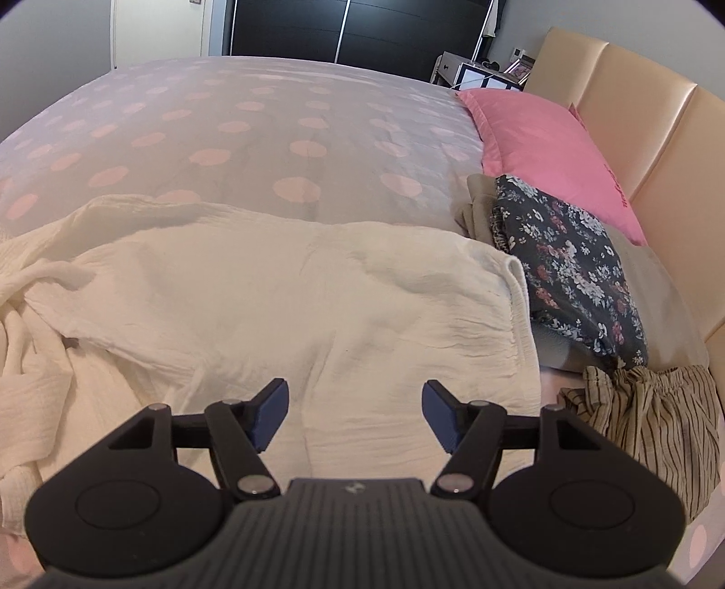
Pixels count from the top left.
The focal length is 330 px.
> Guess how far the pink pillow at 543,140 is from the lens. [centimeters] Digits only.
66.3
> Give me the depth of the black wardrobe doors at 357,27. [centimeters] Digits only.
168.8
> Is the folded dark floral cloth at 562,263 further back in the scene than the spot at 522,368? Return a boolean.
true
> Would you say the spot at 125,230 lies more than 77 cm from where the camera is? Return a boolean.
false
